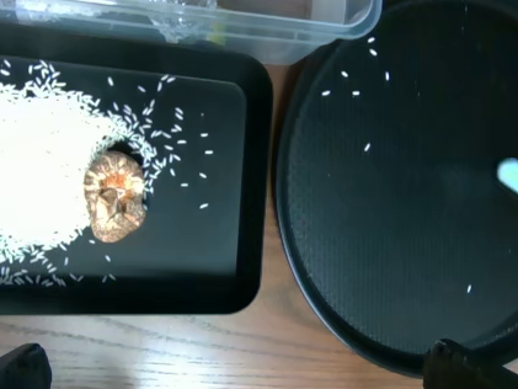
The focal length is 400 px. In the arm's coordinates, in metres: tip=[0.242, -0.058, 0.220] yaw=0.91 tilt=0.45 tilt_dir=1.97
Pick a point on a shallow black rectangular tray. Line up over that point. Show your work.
Shallow black rectangular tray: at (187, 262)
Spot straight below the gripper: (170, 244)
Gap right in the picture ≈ 0.014 m
Gap up in the picture ≈ -0.016 m
Picture right, in the arm's axes = (cos(yaw), sin(yaw)) = (cos(0.91), sin(0.91)) = (0.614, 0.790)
Picture up, in the arm's axes = (-sin(yaw), cos(yaw)) = (-0.790, 0.614)
Move = gap right * picture right + gap up * picture up = 0.014 * (0.614, 0.790) + (-0.016) * (-0.790, 0.614) = (0.021, 0.001) m
Target = tip + move = (0.242, -0.058) + (0.021, 0.001) = (0.263, -0.057) m
Distance to move = sqrt(0.021^2 + 0.001^2) = 0.021 m
Lined up already (within 0.02 m)? 0.021 >= 0.02, so no
